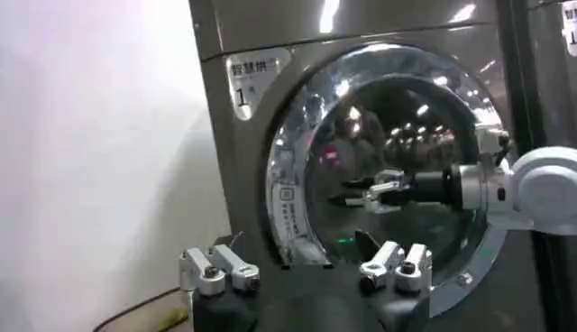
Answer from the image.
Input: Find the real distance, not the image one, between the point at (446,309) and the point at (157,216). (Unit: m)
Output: distance from the point at (446,309) to the point at (157,216) is roughly 1.105 m
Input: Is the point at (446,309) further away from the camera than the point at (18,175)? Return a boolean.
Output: False
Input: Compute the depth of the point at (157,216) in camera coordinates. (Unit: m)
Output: Looking through the camera, the point at (157,216) is about 1.264 m away.
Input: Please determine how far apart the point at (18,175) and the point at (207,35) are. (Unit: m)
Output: The actual distance between the point at (18,175) and the point at (207,35) is close to 1.093 m.
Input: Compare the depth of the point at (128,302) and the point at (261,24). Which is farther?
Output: Looking at the point at (128,302) and the point at (261,24), the one further back is the point at (128,302).
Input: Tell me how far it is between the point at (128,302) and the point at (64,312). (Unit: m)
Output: Taking depth into account, the point at (128,302) and the point at (64,312) are 0.225 m apart.
